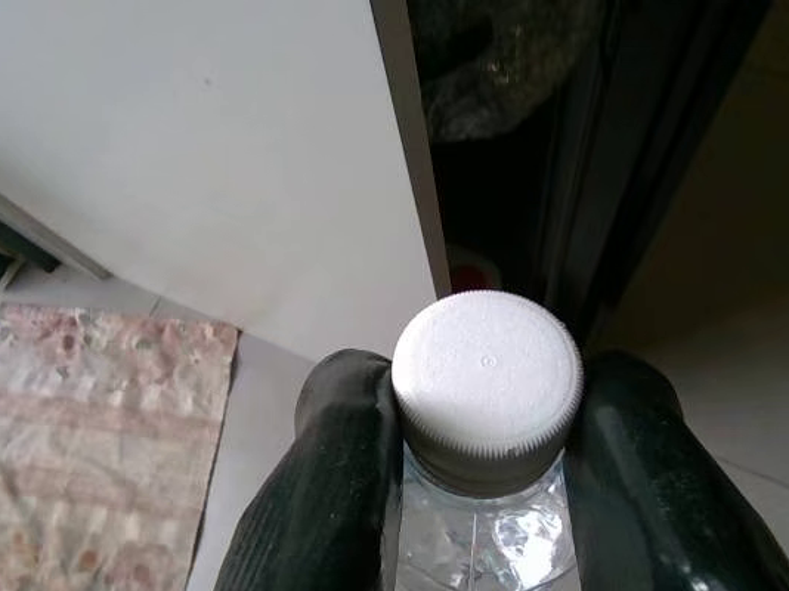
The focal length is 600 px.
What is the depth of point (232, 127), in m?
0.280
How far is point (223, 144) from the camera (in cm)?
30.1
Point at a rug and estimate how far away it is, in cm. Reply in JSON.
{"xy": [93, 410], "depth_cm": 84.8}
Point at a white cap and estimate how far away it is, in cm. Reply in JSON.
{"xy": [486, 365], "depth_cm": 8.5}
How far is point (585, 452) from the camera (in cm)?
7.8
